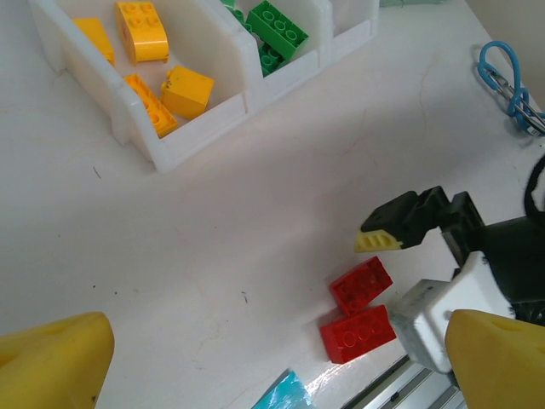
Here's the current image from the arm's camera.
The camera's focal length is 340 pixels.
Q: Could you tell me the side and height adjustment to line the gripper up with the yellow brick near (140, 30)?
A: 12.3 cm to the left and 8.4 cm up should do it.
Q: Test item: indicate whether the red lego near (354, 336) is located left or right of the gripper.
A: Right, no doubt.
Q: In the picture from the camera on the wrist, what's the up/down difference between the green brick near (275, 29) and the gripper's direction line?
A: Approximately 8.6 cm up.
Q: Vertically, in the gripper's view, how far is the red lego near (354, 336) from the jaws' center line?
A: Offset is 15.9 cm down.
